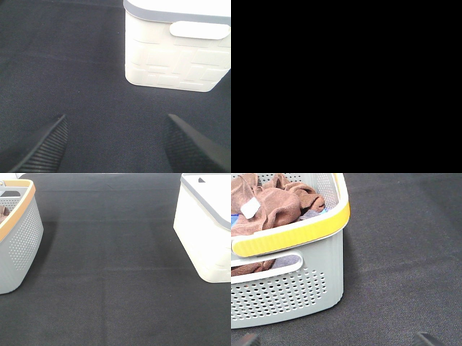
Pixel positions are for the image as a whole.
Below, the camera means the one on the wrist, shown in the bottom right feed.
In the comparison between the grey perforated basket @ <275, 291> and the small white tag @ <251, 209>, the closer to the camera is the grey perforated basket.
